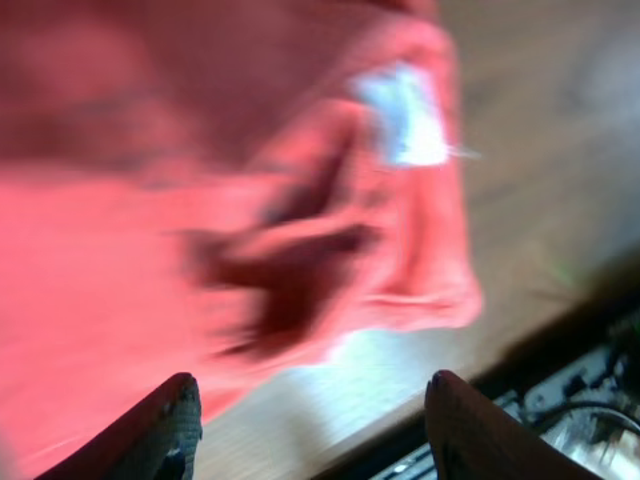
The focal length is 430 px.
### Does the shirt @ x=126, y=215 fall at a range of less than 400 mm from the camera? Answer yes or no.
Yes

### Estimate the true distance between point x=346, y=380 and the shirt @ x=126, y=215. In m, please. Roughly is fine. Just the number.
0.16

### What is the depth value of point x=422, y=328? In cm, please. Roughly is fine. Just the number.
27

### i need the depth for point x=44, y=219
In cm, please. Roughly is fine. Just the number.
17

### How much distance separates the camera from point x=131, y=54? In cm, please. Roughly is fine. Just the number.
16

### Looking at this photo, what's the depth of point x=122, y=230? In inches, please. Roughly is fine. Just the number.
7

